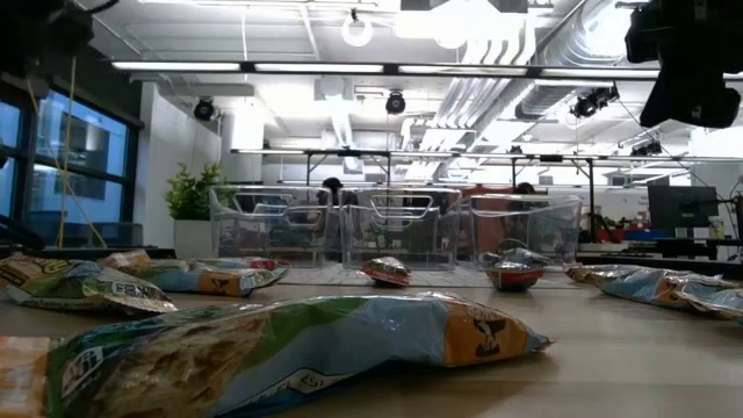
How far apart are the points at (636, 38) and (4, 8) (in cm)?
62.1
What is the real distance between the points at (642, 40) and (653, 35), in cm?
1.1
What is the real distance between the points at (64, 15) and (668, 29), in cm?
64.4
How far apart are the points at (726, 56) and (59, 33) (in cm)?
67.1
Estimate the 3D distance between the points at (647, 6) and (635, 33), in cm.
2.6
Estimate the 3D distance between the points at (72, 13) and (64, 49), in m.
0.045
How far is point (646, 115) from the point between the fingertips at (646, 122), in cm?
0.7
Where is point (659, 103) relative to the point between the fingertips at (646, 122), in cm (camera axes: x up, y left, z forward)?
1.6, -0.7, -0.9
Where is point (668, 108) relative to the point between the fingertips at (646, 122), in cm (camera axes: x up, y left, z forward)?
1.0, -1.1, -1.4
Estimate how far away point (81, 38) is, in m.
0.435
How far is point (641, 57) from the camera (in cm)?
43.4
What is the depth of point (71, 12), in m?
0.414
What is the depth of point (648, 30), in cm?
40.3
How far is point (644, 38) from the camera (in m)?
0.413
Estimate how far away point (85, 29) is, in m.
0.430
